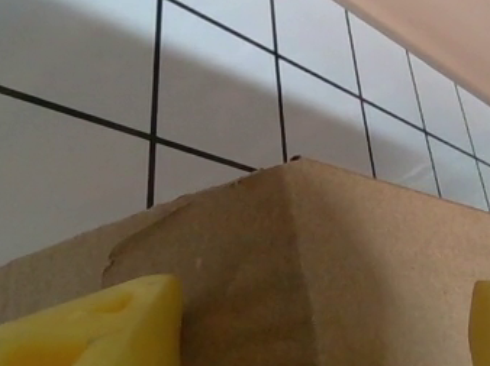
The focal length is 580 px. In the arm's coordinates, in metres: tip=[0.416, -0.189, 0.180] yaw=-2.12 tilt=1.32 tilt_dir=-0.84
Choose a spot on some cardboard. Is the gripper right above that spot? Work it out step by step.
Cardboard: pixel (326, 277)
Spot straight below the gripper: (296, 317)
Offset right in the picture ≈ 0.006 m
Offset up in the picture ≈ 0.009 m
Picture right, in the arm's axes = (cos(yaw), sin(yaw)) = (cos(-2.12), sin(-2.12)) = (-0.522, -0.853)
Picture up, in the arm's axes = (-sin(yaw), cos(yaw)) = (0.853, -0.522)
Move = offset right × picture right + offset up × picture up = 0.006 × (-0.522, -0.853) + 0.009 × (0.853, -0.522) = (0.005, -0.010) m
Target = tip + move = (0.416, -0.189) + (0.005, -0.010) = (0.421, -0.199) m
Length of the move = √(0.005² + (-0.010)²) = 0.011 m
Lined up (within 0.02 m)? 0.011 < 0.02, so yes
